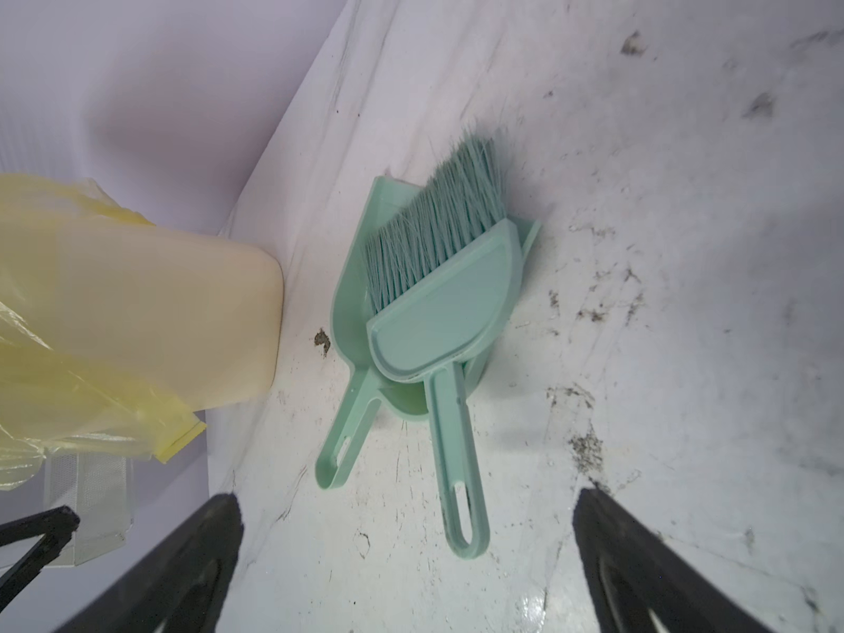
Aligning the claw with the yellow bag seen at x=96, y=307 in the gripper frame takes 0.264 meters to the left and 0.053 meters down.
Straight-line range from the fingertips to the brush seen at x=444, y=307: 0.123 meters.
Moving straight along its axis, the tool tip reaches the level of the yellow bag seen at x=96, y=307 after 0.218 meters.
